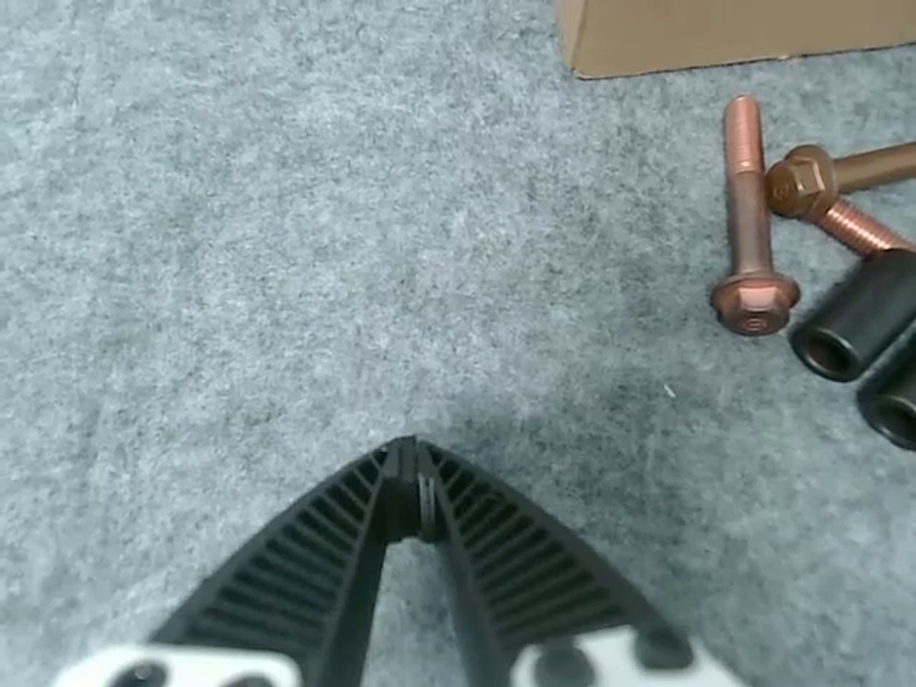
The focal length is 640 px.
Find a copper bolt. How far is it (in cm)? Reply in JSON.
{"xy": [860, 232], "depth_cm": 17.6}
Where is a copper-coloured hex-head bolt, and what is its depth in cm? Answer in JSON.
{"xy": [806, 179], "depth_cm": 17.2}
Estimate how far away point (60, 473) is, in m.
0.163
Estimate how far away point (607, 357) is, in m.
0.172
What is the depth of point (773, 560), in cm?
15.4
